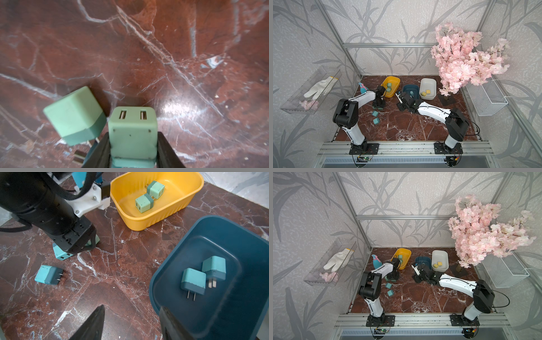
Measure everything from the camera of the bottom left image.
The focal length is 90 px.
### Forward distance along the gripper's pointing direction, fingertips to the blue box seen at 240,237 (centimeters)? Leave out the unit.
14

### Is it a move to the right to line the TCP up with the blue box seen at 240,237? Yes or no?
yes

